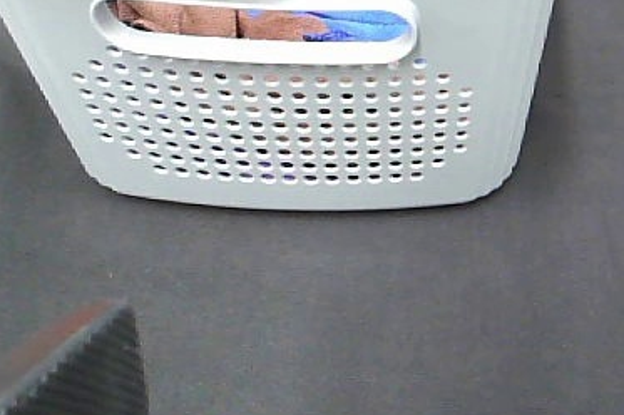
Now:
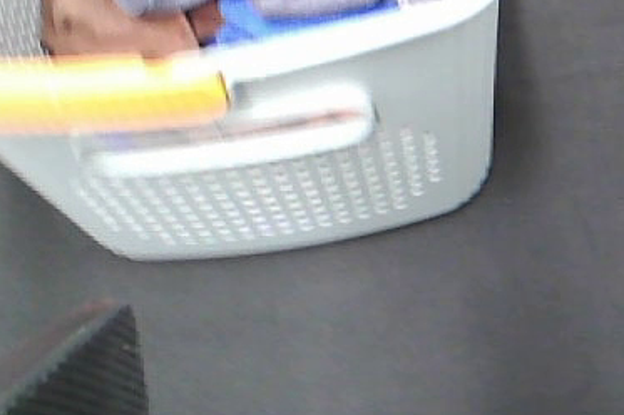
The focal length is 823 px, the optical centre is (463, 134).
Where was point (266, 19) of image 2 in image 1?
out of view
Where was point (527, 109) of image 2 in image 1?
[561, 121]
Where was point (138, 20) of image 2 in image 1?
out of view
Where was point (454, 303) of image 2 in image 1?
[455, 297]
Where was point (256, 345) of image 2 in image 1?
[230, 305]
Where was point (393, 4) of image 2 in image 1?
out of view
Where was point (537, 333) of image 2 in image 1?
[543, 343]
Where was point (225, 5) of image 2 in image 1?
out of view
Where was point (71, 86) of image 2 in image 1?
out of view
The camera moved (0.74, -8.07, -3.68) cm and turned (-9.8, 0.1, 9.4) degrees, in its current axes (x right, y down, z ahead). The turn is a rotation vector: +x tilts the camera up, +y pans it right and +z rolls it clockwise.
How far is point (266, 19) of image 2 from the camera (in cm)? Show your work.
Same point in image 1: out of view, so can't triangulate
Estimated depth: about 47.9 cm
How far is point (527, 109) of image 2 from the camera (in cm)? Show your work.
Same point in image 1: (561, 121)
Lens distortion: small
With the camera's turn undone = (561, 121) rotated by (9.8, -0.1, -9.4) degrees = (546, -37)
Shift in y = -37 - 109 = -146 px
Pixels from centre = -37 - 134 = -171 px
Depth = (focal length * move down - pixels from centre * move ahead) / shift = (823 * (-8.07) - (-171) * (-3.68)) / (-146) = (-6641.61 - 629.28) / (-146) = -7270.89 / (-146) = 49.8 cm
